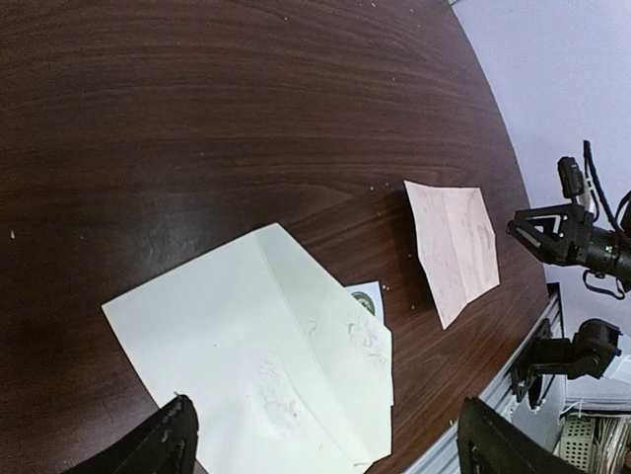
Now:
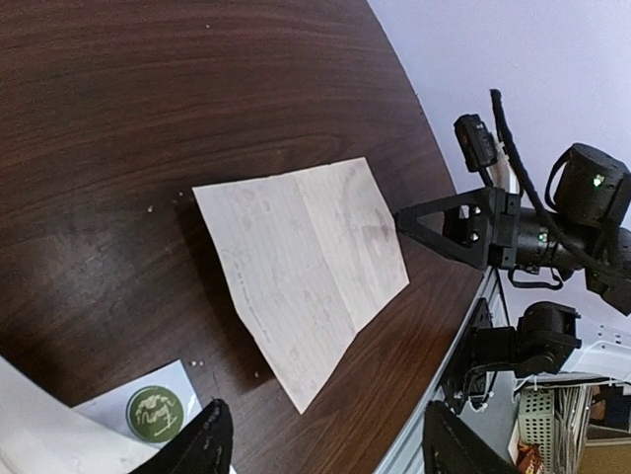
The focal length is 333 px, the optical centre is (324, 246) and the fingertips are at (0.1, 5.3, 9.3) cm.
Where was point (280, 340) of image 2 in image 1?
[436, 282]
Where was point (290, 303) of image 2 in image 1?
[440, 265]
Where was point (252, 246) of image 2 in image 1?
[426, 223]
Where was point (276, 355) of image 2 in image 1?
[435, 289]
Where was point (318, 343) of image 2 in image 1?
[451, 295]
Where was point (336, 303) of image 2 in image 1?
[459, 278]
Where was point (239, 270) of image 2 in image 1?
[421, 233]
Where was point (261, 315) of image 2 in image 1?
[428, 264]
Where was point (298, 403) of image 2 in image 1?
[443, 322]
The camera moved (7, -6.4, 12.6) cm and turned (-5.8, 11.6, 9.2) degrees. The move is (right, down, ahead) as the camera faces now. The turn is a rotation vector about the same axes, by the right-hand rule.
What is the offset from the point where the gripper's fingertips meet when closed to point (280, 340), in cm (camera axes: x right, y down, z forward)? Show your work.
Same point in image 1: (436, 282)
Lens distortion: small
Without the rotation = (436, 282) rotated by (5.8, -11.6, -9.2) degrees = (366, 235)
Disparity in y = 235 - 340 = -105 px
Pixels from centre = 235 - 246 = -11 px
Depth = (focal length * move down - pixels from centre * move ahead) / disparity = (333 * (-6.4) - (-11) * 12.6) / (-105) = (-2131.2 - (-138.6)) / (-105) = -1992.6 / (-105) = 19.0 cm
Right of the camera ≈ -2.6 cm
Down from the camera ≈ 5.5 cm
From the fingertips = (right, down, depth) - fingertips = (-2.6, 5.5, 19.0) - (0.1, 5.3, 9.3) = (-2.7, 0.2, 9.7) cm
If I closed now, would that point be between the fingertips? no
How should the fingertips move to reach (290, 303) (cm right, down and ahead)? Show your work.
Same point in image 1: (440, 265)
Lens distortion: small
Without the rotation = (440, 265) rotated by (5.8, -11.6, -9.2) degrees = (368, 219)
Disparity in y = 219 - 303 = -84 px
Pixels from centre = 219 - 246 = -27 px
Depth = (focal length * move down - pixels from centre * move ahead) / disparity = (333 * (-6.4) - (-27) * 12.6) / (-84) = (-2131.2 - (-340.2)) / (-84) = -1791 / (-84) = 21.3 cm
Right of the camera = (x - centre x) * depth / focal length = (290 - 324) * 21.3 / 333 = -2.2 cm
Down from the camera = (y - centre y) * depth / focal length = (303 - 246) * 21.3 / 333 = 3.6 cm
From the fingertips = (right, down, depth) - fingertips = (-2.2, 3.6, 21.3) - (0.1, 5.3, 9.3) = (-2.3, -1.7, 12.0) cm
If I closed now, would that point be between the fingertips? no
